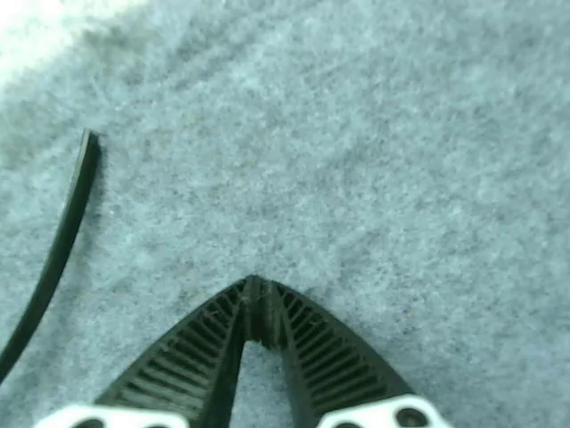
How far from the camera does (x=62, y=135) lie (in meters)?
0.117

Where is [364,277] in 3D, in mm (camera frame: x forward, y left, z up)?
(115, -20, -18)

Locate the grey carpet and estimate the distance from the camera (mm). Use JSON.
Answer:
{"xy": [401, 133], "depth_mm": 109}

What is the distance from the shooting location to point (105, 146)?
0.116 m

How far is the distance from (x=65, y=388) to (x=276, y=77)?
117mm

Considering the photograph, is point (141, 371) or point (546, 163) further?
point (546, 163)

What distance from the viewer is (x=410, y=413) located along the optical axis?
0.246ft

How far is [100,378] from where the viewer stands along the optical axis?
0.416ft

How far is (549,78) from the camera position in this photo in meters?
0.104

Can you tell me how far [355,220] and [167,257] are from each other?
5.6 centimetres

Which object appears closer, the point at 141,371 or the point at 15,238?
the point at 141,371

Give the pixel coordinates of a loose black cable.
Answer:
(61,244)

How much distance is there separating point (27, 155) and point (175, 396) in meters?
0.086

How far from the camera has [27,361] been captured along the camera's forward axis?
0.128 metres

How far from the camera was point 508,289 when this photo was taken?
0.112 m

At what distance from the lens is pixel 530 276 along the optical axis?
0.111m

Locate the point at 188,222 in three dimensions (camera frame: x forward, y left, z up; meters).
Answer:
(0.117, 0.031, -0.002)
